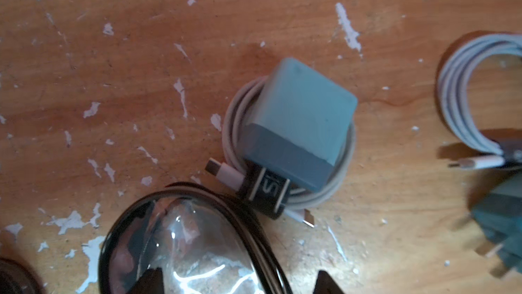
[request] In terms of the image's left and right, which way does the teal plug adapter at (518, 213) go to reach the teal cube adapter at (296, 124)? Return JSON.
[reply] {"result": "left"}
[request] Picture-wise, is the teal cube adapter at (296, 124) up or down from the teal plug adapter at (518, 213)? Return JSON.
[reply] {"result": "up"}
